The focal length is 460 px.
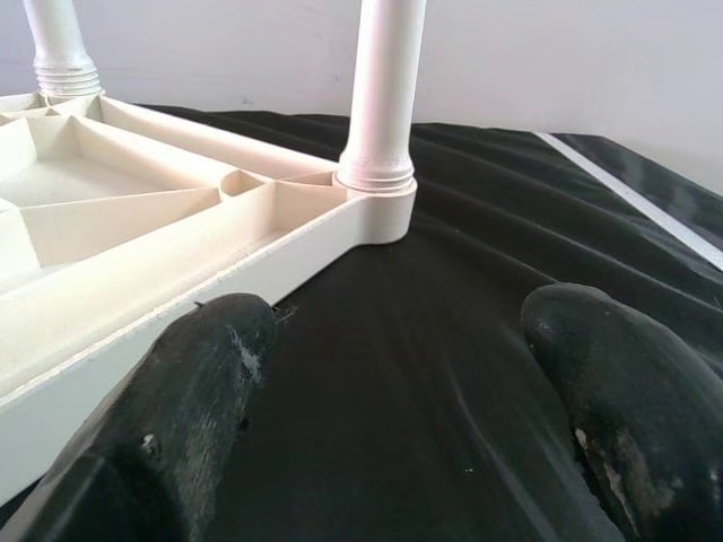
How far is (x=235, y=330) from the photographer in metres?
0.081

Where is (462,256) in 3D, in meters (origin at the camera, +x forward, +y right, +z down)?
(0.319, 0.070, -0.007)

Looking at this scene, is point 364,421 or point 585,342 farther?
point 364,421

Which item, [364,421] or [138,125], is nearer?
[364,421]

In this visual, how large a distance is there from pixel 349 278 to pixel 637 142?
561mm

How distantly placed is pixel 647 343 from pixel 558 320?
0.053 feet

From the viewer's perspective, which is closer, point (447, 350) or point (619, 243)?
point (447, 350)

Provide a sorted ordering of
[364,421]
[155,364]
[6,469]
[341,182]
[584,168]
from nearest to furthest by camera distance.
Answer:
[155,364] < [6,469] < [364,421] < [341,182] < [584,168]

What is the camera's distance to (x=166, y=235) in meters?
0.231

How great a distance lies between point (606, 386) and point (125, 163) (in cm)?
37.8

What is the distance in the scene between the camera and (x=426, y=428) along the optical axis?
197 millimetres

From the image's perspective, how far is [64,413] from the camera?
0.151 meters

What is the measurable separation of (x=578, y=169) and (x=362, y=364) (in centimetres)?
41.1

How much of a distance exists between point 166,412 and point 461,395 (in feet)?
0.572

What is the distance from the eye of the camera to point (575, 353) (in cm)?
7.7

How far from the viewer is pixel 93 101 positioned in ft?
1.361

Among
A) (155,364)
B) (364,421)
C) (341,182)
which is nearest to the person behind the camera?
(155,364)

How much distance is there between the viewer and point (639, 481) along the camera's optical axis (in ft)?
0.204

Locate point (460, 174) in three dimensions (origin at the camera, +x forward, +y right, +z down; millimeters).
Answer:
(460, 99, -93)

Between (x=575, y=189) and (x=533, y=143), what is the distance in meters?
0.146

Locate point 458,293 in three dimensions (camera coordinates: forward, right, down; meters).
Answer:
(0.285, 0.060, 0.017)

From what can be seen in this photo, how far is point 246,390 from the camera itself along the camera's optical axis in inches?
3.16

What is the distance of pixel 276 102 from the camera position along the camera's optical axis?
0.575 meters
